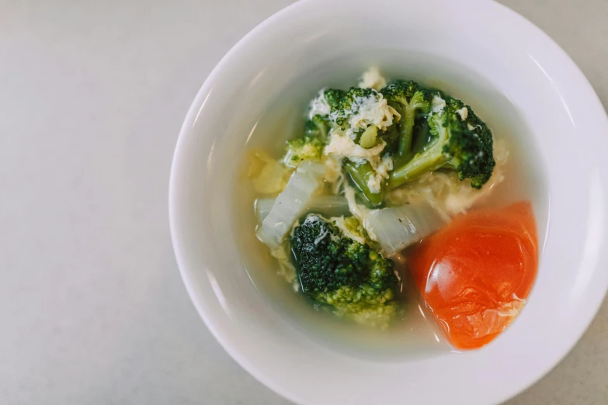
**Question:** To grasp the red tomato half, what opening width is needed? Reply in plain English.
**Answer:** 3.6 cm wide.

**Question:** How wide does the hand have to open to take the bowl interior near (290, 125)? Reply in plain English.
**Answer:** It's about 9.9 cm across.

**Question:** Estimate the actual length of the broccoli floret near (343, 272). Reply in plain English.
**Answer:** About 3.9 cm, I think.

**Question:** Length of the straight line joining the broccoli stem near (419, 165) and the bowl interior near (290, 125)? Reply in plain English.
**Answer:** roughly 4.6 cm

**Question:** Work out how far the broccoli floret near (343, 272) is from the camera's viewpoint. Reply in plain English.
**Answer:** I'd estimate 18.7 cm.

